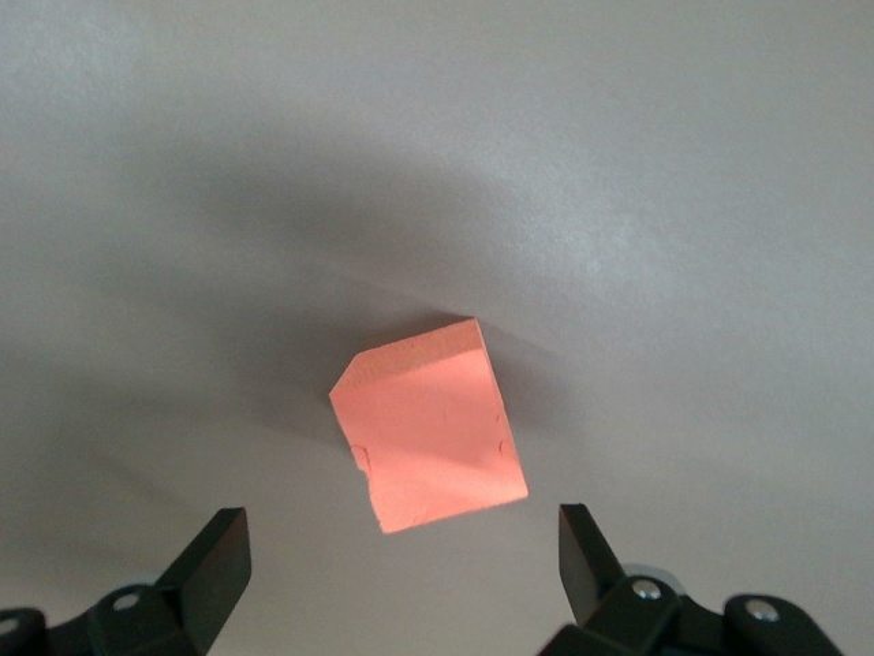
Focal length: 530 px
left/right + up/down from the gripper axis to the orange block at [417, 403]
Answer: right: 0.002 m, then up: 0.028 m
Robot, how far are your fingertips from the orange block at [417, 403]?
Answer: 0.047 m
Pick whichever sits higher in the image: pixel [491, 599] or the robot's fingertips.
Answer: the robot's fingertips
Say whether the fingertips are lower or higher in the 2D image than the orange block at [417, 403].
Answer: lower
